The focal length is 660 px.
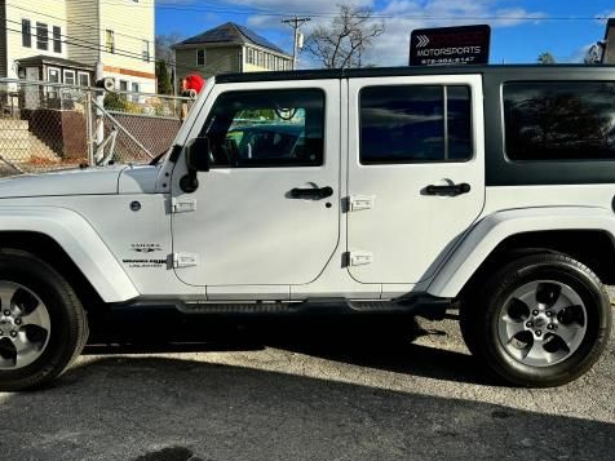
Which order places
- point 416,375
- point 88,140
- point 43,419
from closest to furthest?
1. point 43,419
2. point 416,375
3. point 88,140

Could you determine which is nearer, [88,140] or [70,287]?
[70,287]

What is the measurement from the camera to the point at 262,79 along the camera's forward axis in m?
4.01

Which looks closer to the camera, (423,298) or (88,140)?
(423,298)

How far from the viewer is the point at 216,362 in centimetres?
449

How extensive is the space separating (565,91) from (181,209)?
245 cm

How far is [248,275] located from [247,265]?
0.07 meters

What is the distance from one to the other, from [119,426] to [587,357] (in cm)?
278

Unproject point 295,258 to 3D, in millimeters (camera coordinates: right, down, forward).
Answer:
(-76, 174, 4026)

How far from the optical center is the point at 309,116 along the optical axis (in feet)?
13.1

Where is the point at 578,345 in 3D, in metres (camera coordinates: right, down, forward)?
(1.65, 0.70, 4.05)

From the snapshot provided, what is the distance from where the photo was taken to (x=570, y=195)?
158 inches

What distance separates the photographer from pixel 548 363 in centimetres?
409

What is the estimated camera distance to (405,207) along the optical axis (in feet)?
13.0

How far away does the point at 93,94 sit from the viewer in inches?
390

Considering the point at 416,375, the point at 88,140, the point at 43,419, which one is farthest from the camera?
the point at 88,140

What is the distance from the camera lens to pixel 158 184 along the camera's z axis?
3988mm

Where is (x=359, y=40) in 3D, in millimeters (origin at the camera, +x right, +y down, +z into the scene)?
(4759, -17332, 59747)

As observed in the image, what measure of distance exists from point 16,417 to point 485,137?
3166 mm

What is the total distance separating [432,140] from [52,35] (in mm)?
35292

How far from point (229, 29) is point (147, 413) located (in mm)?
59537

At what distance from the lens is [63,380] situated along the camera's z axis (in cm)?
418
